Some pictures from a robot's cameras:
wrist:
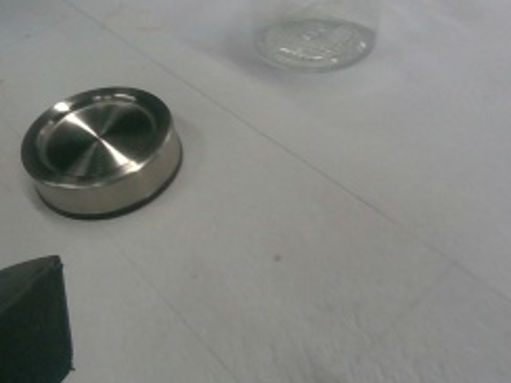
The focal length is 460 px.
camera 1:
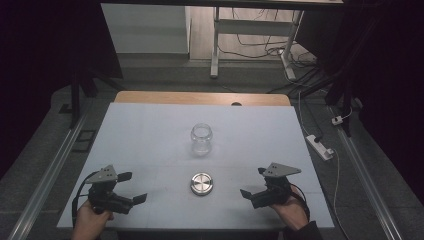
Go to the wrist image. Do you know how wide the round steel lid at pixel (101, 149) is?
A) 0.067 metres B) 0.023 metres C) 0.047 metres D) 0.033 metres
A) 0.067 metres
